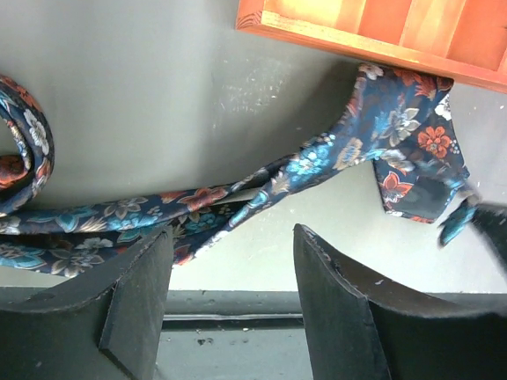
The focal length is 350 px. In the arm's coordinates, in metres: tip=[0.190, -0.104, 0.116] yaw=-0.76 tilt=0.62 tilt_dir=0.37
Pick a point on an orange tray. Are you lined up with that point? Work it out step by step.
Orange tray: pixel (441, 26)
Going straight down, the gripper lands at: (190, 172)
Offset right in the picture ~ 0.194 m
Offset up in the picture ~ 0.100 m
Picture right, in the arm's axes = (cos(yaw), sin(yaw)) = (cos(-0.76), sin(-0.76)) = (0.725, -0.689)
Picture up, in the arm's axes = (-sin(yaw), cos(yaw)) = (0.689, 0.725)
Move = offset right * picture right + offset up * picture up = 0.194 * (0.725, -0.689) + 0.100 * (0.689, 0.725) = (0.210, -0.061) m
Goal = tip + move = (0.190, -0.104) + (0.210, -0.061) = (0.400, -0.165) m
Length of the move = sqrt(0.210**2 + (-0.061)**2) = 0.219 m
Lined up (within 0.02 m)? 0.219 >= 0.02, so no
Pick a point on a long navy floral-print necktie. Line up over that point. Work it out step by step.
Long navy floral-print necktie: pixel (394, 125)
Going straight down, the gripper lands at: (190, 172)
Offset right in the picture ~ 0.142 m
Offset up in the picture ~ 0.032 m
Picture right, in the arm's axes = (cos(yaw), sin(yaw)) = (cos(-0.76), sin(-0.76)) = (0.725, -0.689)
Picture up, in the arm's axes = (-sin(yaw), cos(yaw)) = (0.689, 0.725)
Move = offset right * picture right + offset up * picture up = 0.142 * (0.725, -0.689) + 0.032 * (0.689, 0.725) = (0.125, -0.075) m
Goal = tip + move = (0.190, -0.104) + (0.125, -0.075) = (0.315, -0.179) m
Length of the move = sqrt(0.125**2 + (-0.075)**2) = 0.146 m
Lined up before moving (within 0.02 m)? 0.146 >= 0.02, so no
